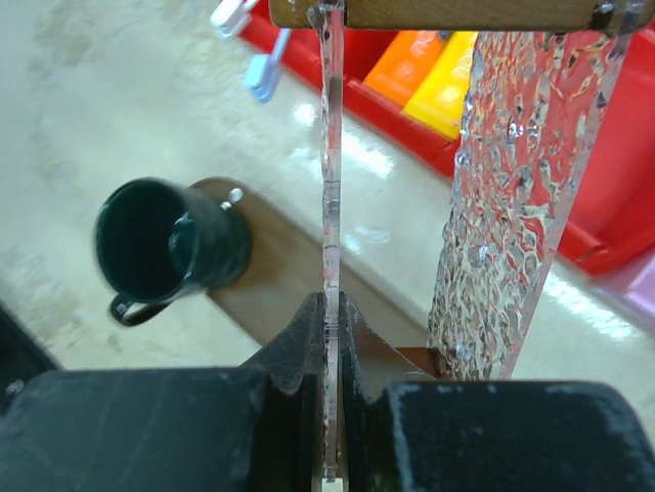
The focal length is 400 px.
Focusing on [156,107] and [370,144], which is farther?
[156,107]

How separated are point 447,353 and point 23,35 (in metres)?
0.584

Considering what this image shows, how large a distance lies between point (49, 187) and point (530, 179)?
515 millimetres

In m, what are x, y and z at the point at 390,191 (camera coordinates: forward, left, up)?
(0.344, -0.047, 0.052)

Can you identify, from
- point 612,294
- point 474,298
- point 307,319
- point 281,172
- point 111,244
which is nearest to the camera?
point 307,319

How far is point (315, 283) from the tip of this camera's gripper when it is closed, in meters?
0.186

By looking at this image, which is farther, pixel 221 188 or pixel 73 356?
pixel 73 356

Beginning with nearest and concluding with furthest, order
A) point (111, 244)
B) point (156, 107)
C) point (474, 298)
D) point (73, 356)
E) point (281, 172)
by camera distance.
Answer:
point (474, 298)
point (111, 244)
point (281, 172)
point (156, 107)
point (73, 356)

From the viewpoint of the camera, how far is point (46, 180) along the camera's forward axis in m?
0.456

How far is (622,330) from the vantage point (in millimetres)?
295

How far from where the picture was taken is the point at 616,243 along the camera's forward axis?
9.88 inches

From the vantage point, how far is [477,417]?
0.104 ft

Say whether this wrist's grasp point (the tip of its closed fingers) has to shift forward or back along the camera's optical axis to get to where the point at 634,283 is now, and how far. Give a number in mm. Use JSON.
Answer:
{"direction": "forward", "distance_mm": 86}

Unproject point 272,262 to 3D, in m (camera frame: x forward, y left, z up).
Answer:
(0.348, 0.054, -0.009)

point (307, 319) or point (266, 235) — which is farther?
point (266, 235)

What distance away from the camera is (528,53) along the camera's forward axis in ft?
0.362

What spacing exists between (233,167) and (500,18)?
1.109ft

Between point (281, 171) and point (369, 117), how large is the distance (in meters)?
0.100

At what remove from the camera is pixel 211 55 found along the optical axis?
0.394 metres

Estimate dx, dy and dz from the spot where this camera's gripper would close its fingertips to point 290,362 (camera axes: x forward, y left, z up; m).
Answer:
(-0.067, 0.008, -0.005)

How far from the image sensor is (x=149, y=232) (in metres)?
0.334

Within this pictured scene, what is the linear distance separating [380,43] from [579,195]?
191 millimetres

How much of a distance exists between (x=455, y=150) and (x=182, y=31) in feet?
1.012

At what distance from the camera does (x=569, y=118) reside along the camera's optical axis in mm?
95

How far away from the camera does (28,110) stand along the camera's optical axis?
18.26 inches

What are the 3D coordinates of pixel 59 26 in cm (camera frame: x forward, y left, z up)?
(45.0, 31.2, 25.5)

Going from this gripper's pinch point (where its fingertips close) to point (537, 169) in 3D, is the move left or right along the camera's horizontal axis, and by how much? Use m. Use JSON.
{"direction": "right", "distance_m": 0.057}
